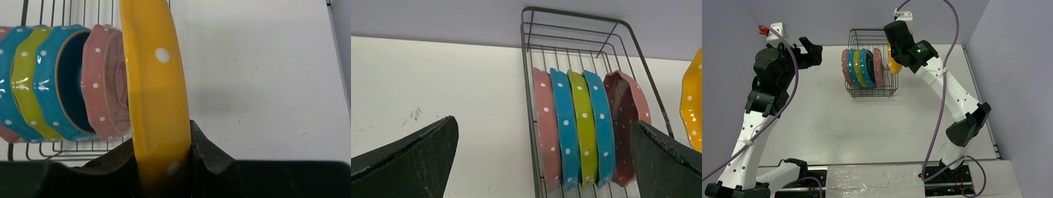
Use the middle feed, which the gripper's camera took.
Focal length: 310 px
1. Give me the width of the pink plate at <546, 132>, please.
From the image, the width of the pink plate at <546, 132> is estimated at 2.6 cm.
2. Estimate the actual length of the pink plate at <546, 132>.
The real-world length of the pink plate at <546, 132> comes to approximately 17.2 cm.
